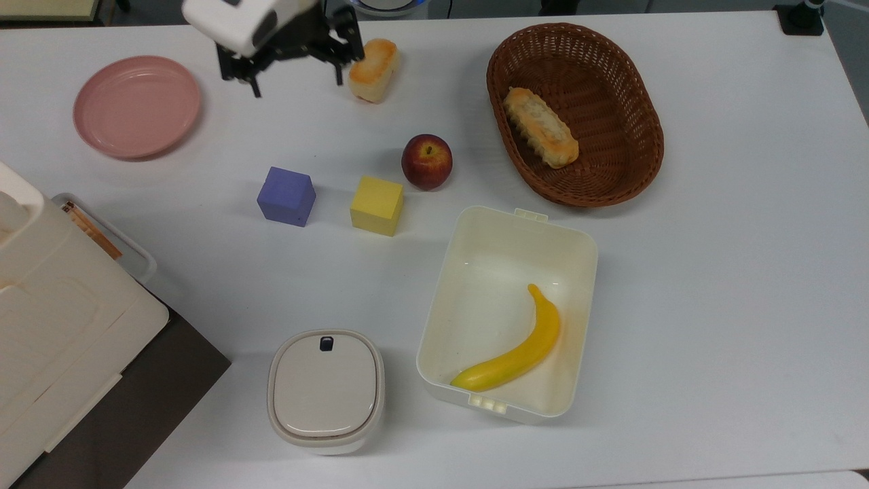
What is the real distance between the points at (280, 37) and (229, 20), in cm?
7.7
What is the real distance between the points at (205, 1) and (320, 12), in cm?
11.7
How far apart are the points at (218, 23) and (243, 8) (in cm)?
2.3
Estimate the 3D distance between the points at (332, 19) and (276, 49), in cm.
6.4
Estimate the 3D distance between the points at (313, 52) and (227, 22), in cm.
14.4
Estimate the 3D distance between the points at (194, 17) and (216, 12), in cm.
1.9
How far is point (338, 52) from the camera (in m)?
0.66
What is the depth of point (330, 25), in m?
0.61
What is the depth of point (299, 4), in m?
0.52
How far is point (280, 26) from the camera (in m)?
0.54
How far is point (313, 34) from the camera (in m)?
0.57
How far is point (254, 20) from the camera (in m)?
0.48
